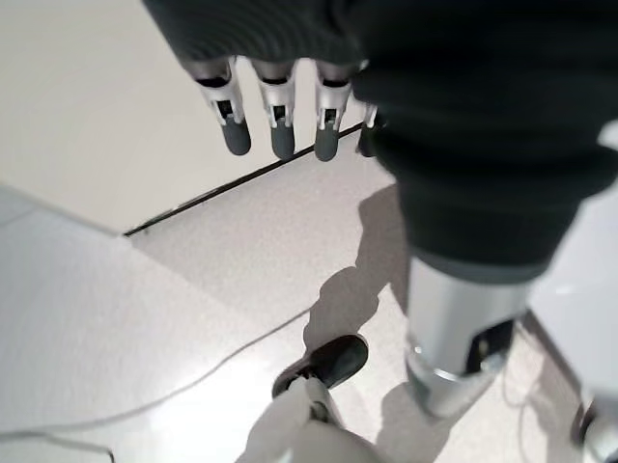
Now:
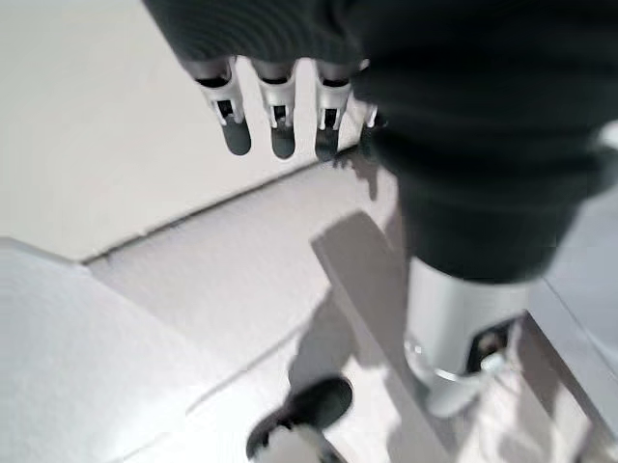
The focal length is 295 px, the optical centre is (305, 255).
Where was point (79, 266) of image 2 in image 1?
[122, 238]
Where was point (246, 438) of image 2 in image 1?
[272, 384]
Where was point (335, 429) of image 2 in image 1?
[350, 381]
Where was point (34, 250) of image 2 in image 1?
[83, 221]
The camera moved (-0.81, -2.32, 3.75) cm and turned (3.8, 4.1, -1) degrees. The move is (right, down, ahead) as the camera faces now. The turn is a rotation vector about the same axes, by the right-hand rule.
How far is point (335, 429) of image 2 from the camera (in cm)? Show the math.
Same point in image 1: (350, 381)
Lens distortion: small
Corrected for the turn = (350, 381) rotated by (-3.8, -4.1, 1) degrees = (327, 404)
Disparity in y = 404 − 429 = -25 px
Pixels from centre = 404 − 255 = 149 px
Depth = (focal length × move down − pixels from centre × move ahead) ÷ disparity = (295 × (-2.32) − 149 × 3.75) ÷ (-25) = (-684.4 − 558.75) ÷ (-25) = -1243.15 ÷ (-25) = 49.7 cm
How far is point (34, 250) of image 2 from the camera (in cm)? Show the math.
Same point in image 1: (83, 221)
Lens distortion: small
Corrected for the turn = (83, 221) rotated by (-3.8, -4.1, 1) degrees = (50, 235)
Disparity in x = 50 − 34 = 16 px
Pixels from centre = 50 − 305 = -255 px
Depth = (focal length × move right − pixels from centre × move ahead) ÷ disparity = (295 × (-0.81) − (-255) × 3.75) ÷ 16 = (-238.95 − (-956.25)) ÷ 16 = 717.3 ÷ 16 = 44.8 cm
